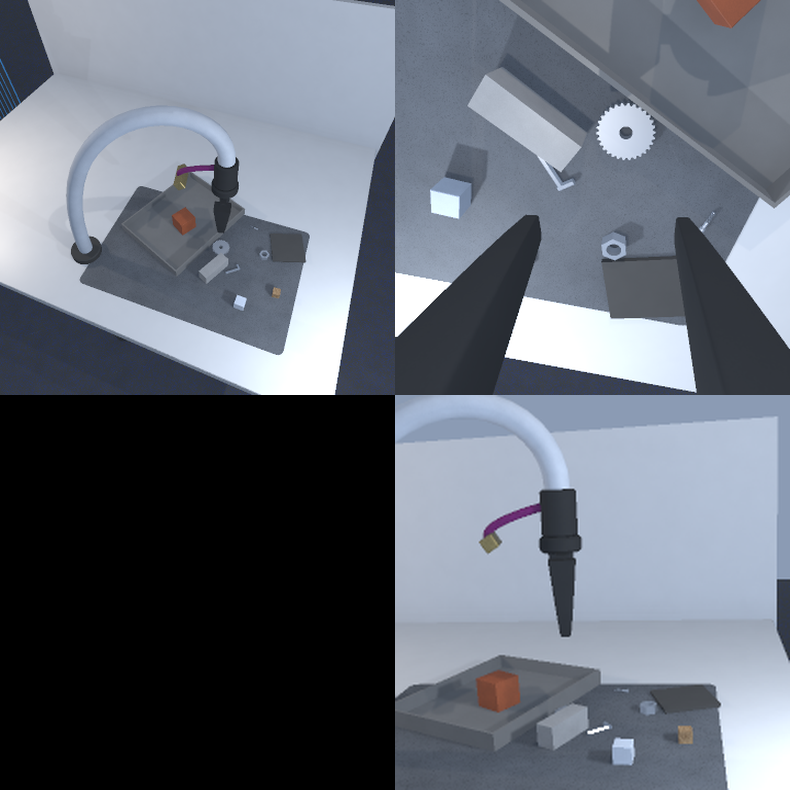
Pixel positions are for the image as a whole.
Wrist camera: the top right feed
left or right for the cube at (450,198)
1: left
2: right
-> 1: left
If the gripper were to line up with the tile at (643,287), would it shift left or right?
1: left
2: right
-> 2: right
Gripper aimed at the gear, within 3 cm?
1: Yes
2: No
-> 1: Yes
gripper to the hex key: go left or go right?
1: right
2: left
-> 2: left
